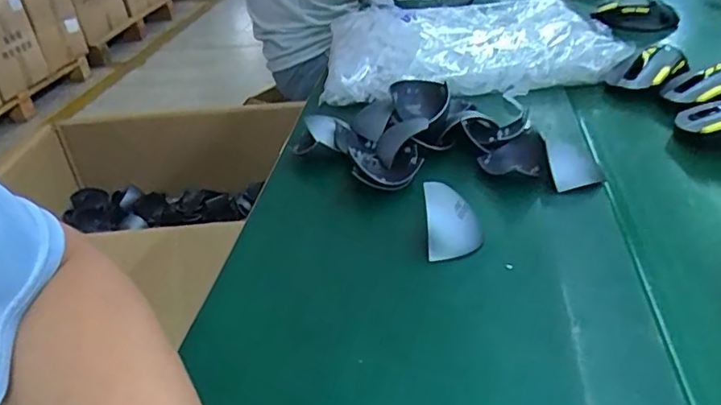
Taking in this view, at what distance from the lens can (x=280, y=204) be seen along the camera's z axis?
0.518 meters

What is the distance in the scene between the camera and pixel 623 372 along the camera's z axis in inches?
12.16

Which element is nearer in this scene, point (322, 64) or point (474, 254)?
point (474, 254)

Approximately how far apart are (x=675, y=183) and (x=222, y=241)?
0.475 meters

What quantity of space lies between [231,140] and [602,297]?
82.6 cm

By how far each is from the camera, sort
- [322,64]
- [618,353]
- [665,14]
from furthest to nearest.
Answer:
[322,64] > [665,14] > [618,353]

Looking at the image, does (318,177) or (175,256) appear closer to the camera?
(318,177)

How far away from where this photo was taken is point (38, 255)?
308 millimetres

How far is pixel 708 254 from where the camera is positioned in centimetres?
38.9

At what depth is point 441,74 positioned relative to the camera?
64.7 cm

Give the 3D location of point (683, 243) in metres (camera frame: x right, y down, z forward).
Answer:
(0.231, 0.029, 0.399)

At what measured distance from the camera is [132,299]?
0.329 meters

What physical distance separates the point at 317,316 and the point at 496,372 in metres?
0.135

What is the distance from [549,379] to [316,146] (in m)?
0.312

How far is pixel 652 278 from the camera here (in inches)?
14.75

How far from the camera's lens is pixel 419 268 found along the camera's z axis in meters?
0.409

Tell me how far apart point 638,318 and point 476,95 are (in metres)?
0.350

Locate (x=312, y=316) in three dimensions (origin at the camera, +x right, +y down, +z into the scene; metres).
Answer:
(-0.035, 0.082, 0.400)

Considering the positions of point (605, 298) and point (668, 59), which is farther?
point (668, 59)

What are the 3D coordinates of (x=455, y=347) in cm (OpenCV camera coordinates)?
(5.9, 8.9, 34.4)

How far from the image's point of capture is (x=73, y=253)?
33.3 centimetres

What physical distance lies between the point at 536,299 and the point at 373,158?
0.707ft

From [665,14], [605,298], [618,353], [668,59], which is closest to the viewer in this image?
[618,353]
